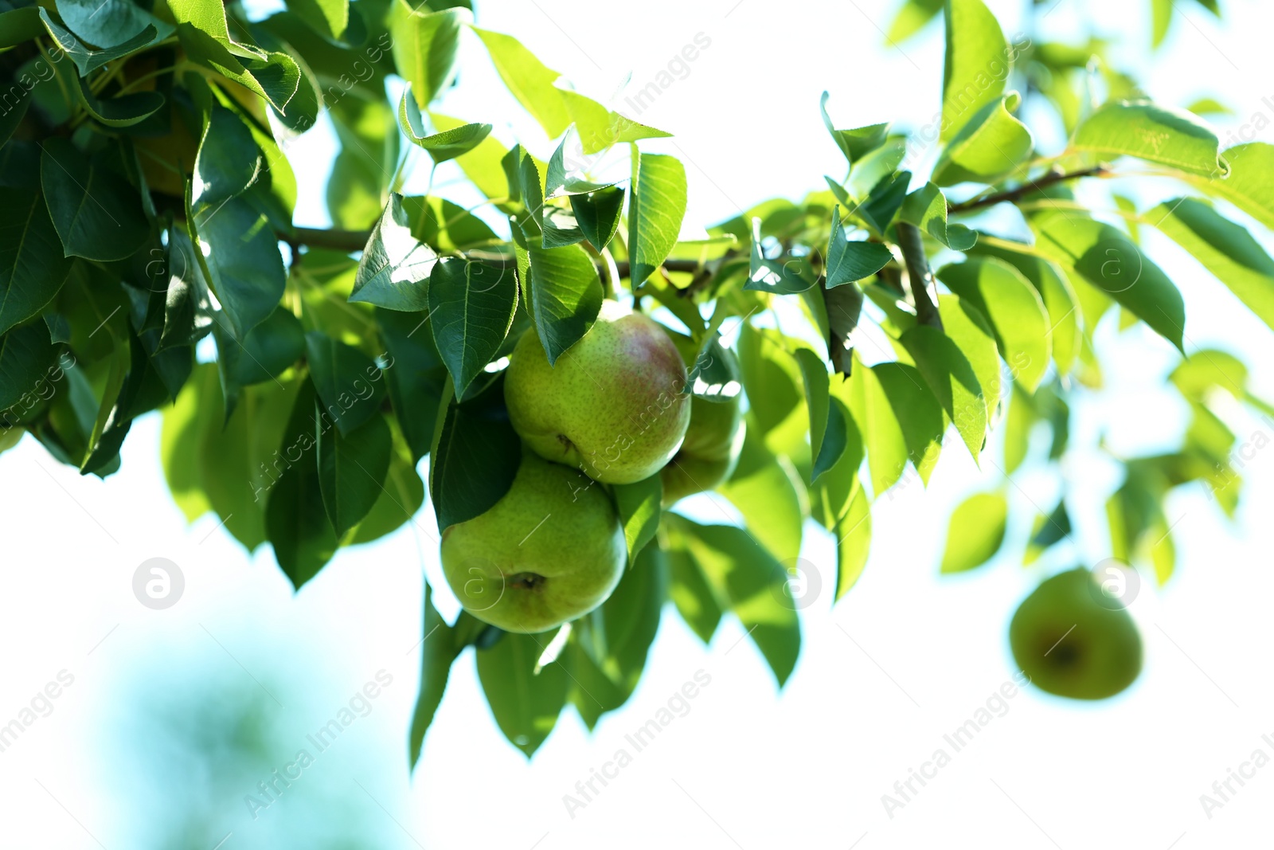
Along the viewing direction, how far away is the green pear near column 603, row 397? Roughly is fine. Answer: 525 millimetres.
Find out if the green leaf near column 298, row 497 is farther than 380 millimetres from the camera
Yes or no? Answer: Yes.
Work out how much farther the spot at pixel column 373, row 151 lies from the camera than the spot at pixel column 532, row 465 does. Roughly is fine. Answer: 152 millimetres.
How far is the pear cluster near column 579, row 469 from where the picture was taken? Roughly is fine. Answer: 565 millimetres.
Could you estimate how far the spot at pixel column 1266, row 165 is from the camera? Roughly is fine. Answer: 562 millimetres.
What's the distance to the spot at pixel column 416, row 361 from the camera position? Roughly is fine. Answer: 562 millimetres.
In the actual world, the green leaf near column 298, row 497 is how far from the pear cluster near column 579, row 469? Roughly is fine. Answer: 115 millimetres.
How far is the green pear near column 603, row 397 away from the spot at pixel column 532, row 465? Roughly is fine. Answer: 49 millimetres.
